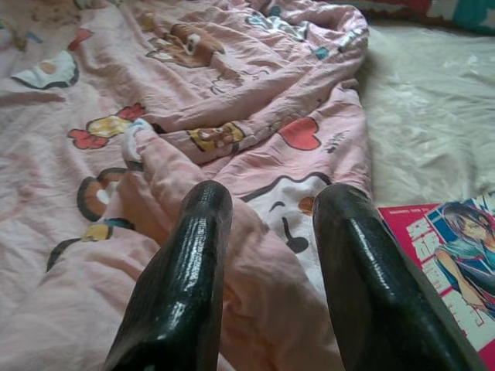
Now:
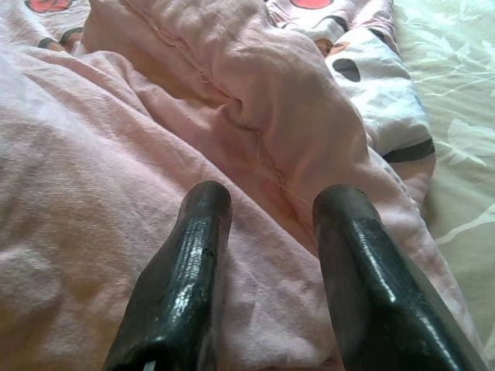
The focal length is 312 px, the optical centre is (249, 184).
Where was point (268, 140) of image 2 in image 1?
[260, 325]
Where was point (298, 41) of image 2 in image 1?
[282, 253]
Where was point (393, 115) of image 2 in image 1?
hidden
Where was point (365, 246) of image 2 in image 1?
on the gripper
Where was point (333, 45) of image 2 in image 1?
hidden
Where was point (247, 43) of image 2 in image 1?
[247, 256]
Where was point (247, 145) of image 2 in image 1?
[244, 329]
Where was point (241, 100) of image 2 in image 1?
[241, 297]
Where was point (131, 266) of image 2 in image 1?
out of view
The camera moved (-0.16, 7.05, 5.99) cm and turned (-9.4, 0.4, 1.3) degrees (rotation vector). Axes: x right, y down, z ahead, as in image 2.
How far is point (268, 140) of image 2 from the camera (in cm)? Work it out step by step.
Same point in image 1: (260, 325)
Lens distortion: small
Corrected for the turn = (260, 325) rotated by (9.4, -0.4, -1.3) degrees = (260, 267)
Disparity in y = 267 - 140 = 127 px
Pixels from centre = 267 - 184 = 83 px
Depth = (focal length × move down - pixels from centre × move ahead) / disparity = (312 × 7.05 - 83 × 5.99) / 127 = (2199.6 - 497.17) / 127 = 1702.43 / 127 = 13.4 cm
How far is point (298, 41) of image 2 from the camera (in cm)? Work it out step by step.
Same point in image 1: (282, 253)
Lens distortion: small
Corrected for the turn = (282, 253) rotated by (9.4, -0.4, -1.3) degrees = (280, 200)
Disparity in y = 200 - 41 = 159 px
Pixels from centre = 200 - 184 = 16 px
Depth = (focal length × move down - pixels from centre × move ahead) / disparity = (312 × 7.05 - 16 × 5.99) / 159 = (2199.6 - 95.84) / 159 = 2103.76 / 159 = 13.2 cm
